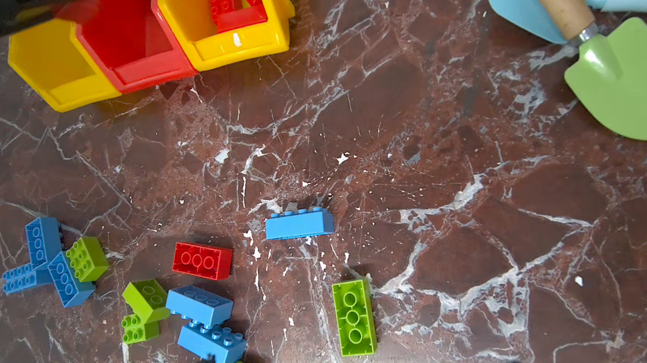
> In the image, to move the green trowel to the studded blue brick at (192, 302), is the direction down or up?
Down
> To place the studded blue brick at (192, 302) at the green trowel, which direction across the image would it travel, left or right?
Right
> I need the green trowel at the end yellow bin at (212, 50). Do I move it left or right in the picture?
Left
> Hey, the place where the studded blue brick at (192, 302) is: how would the green brick at (352, 297) have to move to get there, in the camera's left/right, up/down and forward/back? [millimetres]
Left: 174 millimeters, down: 13 millimeters and forward: 29 millimeters
> Can you confirm whether the studded blue brick at (192, 302) is wider than 20 millimeters? Return a boolean.
True
> The green brick at (352, 297) remains still. In the picture, must the end yellow bin at (212, 50) travel down or up to get to it?
Down
